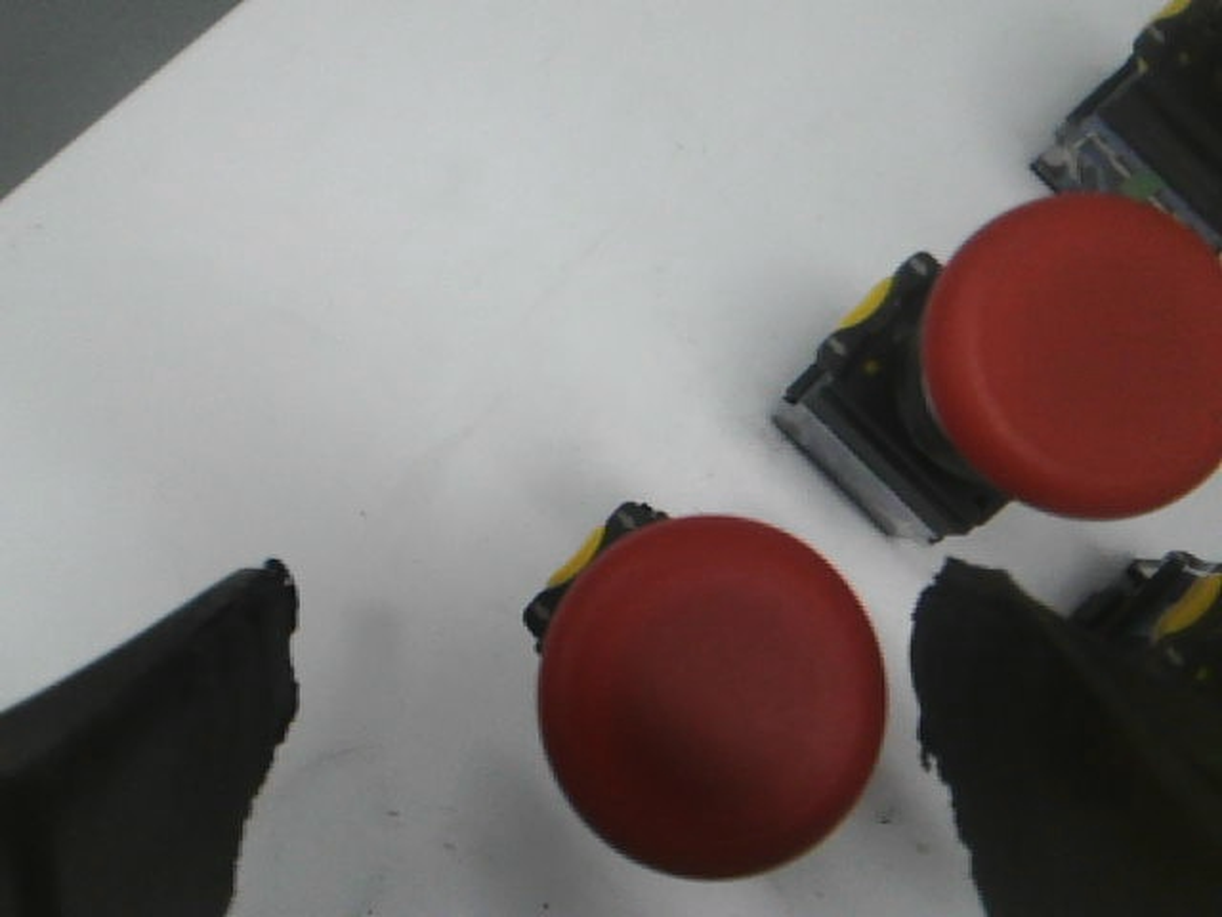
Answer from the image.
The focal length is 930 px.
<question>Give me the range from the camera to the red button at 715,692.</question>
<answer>It's roughly 10.0 cm from the lens.</answer>
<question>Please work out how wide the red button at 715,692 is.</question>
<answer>It measures about 3.8 cm.</answer>
